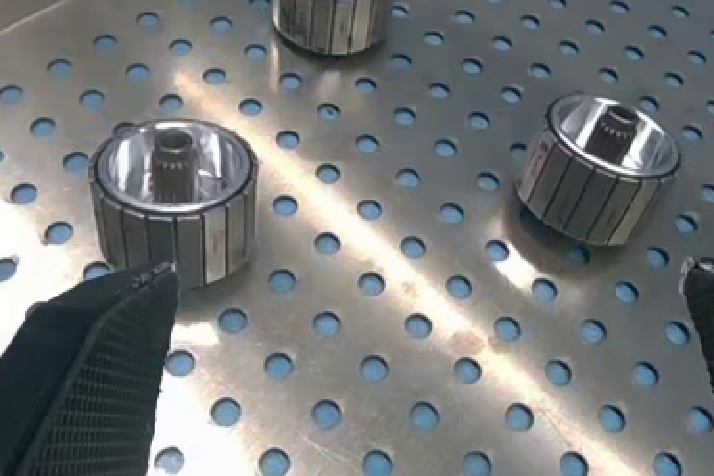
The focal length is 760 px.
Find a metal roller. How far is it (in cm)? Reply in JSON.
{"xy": [599, 162], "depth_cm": 18.9}
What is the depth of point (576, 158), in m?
0.190
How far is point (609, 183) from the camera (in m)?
0.189
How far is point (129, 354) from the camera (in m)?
0.083
